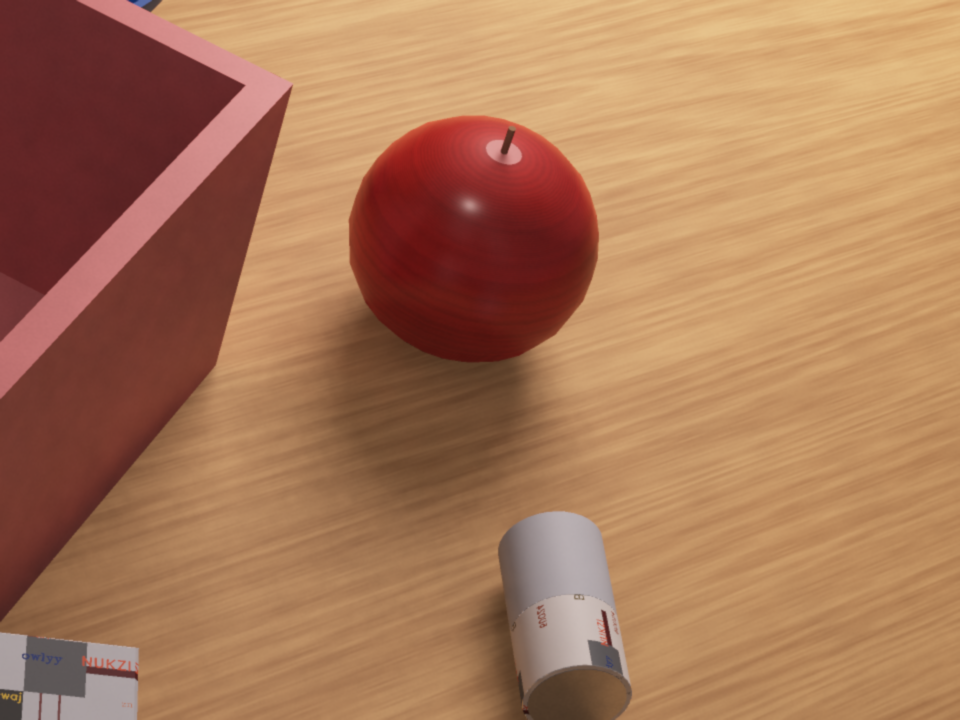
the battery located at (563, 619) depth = 80 centimeters.
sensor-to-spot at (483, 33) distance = 105 centimeters.
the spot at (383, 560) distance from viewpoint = 84 centimeters.
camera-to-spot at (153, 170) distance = 83 centimeters.
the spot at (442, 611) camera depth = 83 centimeters.
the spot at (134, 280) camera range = 74 centimeters.
